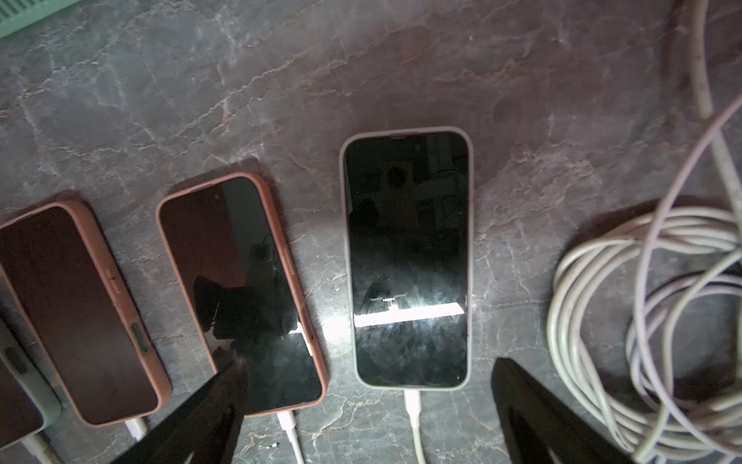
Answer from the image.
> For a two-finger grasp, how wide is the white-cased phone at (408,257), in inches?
I'd say 2.9 inches.
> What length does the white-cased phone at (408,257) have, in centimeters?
About 14.9 centimeters.
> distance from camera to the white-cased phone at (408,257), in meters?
I'd say 0.154 meters.
